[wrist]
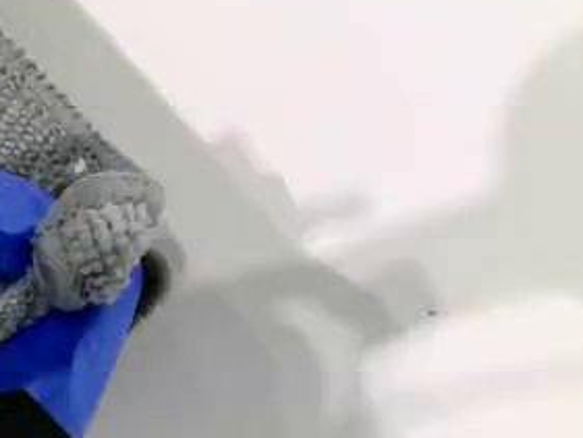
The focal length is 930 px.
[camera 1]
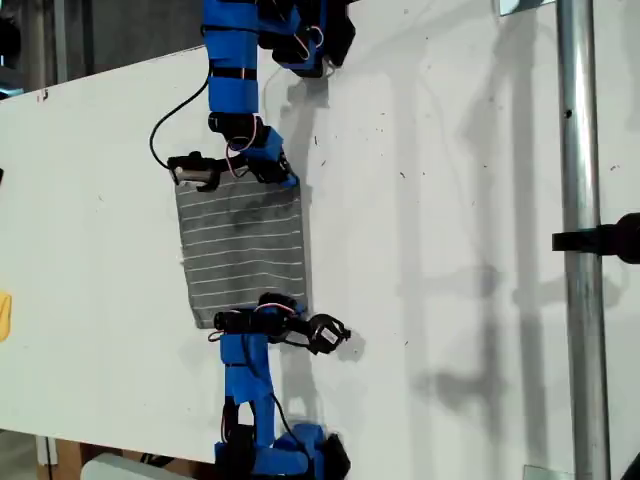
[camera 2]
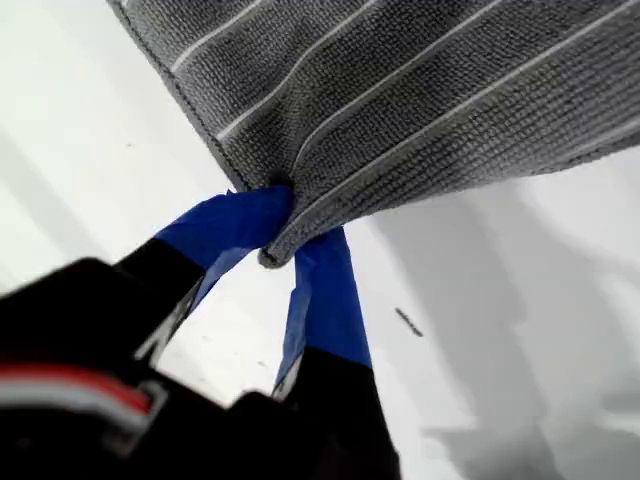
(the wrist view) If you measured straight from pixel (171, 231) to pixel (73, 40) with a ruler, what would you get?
4 cm
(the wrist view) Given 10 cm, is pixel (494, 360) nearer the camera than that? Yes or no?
no
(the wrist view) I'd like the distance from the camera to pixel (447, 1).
15 cm
